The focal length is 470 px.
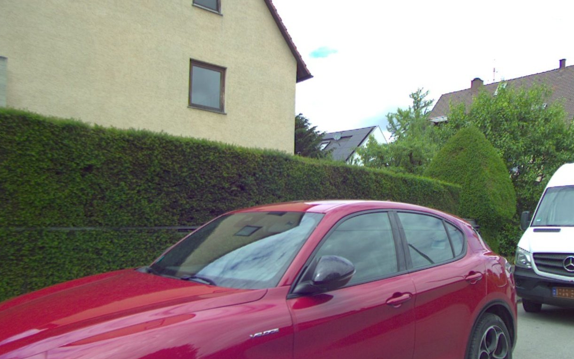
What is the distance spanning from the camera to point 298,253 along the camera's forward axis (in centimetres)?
394

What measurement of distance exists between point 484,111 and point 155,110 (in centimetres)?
1056

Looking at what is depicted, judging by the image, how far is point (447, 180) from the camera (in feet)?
42.1

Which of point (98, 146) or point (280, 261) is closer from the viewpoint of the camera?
point (280, 261)

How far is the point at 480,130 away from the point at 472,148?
11.9ft

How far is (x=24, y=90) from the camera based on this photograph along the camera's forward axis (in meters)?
10.7

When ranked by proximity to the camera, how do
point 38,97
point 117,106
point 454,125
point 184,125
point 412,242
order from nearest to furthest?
1. point 412,242
2. point 38,97
3. point 117,106
4. point 184,125
5. point 454,125

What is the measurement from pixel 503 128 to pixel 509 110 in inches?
22.6

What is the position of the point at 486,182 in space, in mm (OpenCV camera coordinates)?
(5053, 93, 11953)

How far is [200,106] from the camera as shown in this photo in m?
13.5

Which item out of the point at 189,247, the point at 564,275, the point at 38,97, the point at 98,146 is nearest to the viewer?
the point at 189,247

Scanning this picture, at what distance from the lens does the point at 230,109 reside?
1415 centimetres

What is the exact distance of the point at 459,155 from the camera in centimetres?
1288

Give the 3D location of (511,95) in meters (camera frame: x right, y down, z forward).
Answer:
(7.41, -2.67, 15.71)

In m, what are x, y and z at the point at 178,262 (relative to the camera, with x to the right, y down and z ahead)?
(-0.88, 0.65, 3.73)

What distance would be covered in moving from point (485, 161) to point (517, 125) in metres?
3.92

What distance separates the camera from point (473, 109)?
16.4 m

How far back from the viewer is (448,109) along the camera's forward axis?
1696cm

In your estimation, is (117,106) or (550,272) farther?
(117,106)

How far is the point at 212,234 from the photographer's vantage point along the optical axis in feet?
12.4

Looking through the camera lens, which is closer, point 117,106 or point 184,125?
point 117,106

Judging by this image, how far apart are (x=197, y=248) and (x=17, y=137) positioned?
2.63 meters

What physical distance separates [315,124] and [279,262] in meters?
30.2
